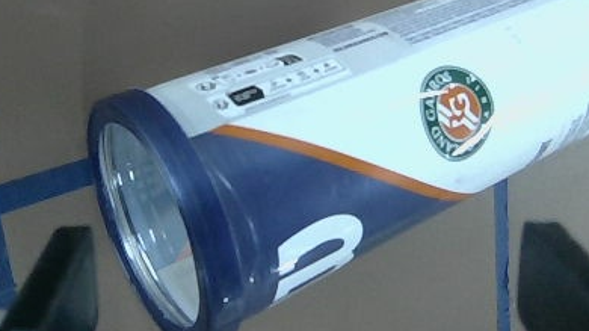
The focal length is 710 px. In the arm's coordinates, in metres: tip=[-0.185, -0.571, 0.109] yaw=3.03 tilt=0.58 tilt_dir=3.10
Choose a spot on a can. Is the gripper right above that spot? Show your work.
Can: pixel (251, 173)
Where the gripper would land: (247, 202)
Offset right in the picture ~ 0.003 m
Offset up in the picture ~ 0.006 m
Picture right, in the arm's axes = (cos(yaw), sin(yaw)) = (cos(3.03), sin(3.03)) = (-0.994, 0.111)
Picture up, in the arm's axes = (-sin(yaw), cos(yaw)) = (-0.111, -0.994)
Move = offset right * picture right + offset up * picture up = 0.003 * (-0.994, 0.111) + 0.006 * (-0.111, -0.994) = (-0.004, -0.006) m
Goal = tip + move = (-0.185, -0.571) + (-0.004, -0.006) = (-0.189, -0.577) m
Distance to move = sqrt((-0.004)**2 + (-0.006)**2) = 0.007 m
Lined up (within 0.02 m)? 0.007 < 0.02, so yes
